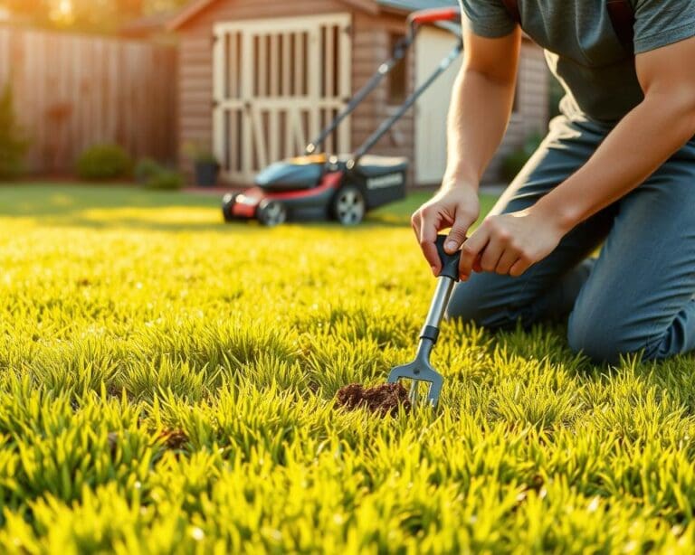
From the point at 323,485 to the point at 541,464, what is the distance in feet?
1.35

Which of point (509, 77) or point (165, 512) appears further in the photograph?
point (509, 77)

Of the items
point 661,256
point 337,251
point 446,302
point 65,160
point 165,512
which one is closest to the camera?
point 165,512

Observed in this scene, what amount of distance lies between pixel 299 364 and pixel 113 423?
0.76 meters

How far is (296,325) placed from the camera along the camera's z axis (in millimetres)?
2684

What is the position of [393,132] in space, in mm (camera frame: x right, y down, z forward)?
(520, -1652, 10766)

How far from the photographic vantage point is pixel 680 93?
6.74ft

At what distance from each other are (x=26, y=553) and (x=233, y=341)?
117 cm

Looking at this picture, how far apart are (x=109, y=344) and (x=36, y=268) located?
4.60 ft

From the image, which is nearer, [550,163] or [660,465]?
[660,465]

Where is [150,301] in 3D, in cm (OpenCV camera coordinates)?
(-62, 8, 298)

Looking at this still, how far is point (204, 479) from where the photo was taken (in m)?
1.44

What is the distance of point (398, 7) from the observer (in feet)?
34.3

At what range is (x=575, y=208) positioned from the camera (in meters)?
2.12

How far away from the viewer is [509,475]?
1.53 metres

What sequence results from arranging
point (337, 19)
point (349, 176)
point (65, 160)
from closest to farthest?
1. point (349, 176)
2. point (337, 19)
3. point (65, 160)

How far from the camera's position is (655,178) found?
2592 mm

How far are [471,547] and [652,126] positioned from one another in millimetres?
1198

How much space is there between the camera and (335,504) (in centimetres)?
133

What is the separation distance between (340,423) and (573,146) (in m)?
1.50

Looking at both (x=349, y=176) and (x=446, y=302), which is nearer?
(x=446, y=302)

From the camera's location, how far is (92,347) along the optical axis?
2.21 m

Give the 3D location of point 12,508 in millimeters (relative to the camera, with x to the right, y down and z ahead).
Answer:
(-489, 337, 1381)
